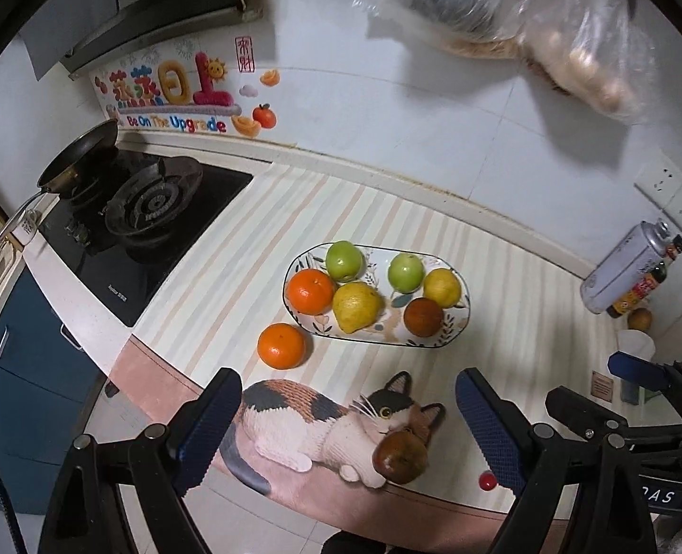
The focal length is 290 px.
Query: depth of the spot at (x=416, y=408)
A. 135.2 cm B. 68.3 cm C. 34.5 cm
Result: C
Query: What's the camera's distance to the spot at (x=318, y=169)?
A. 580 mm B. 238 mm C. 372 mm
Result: A
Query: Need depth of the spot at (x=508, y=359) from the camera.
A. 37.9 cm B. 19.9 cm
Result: A
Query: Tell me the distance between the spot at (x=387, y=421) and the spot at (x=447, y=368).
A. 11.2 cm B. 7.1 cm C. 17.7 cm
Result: A
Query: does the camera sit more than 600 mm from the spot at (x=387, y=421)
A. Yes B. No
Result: B
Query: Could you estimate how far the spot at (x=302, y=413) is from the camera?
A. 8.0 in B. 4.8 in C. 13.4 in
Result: C
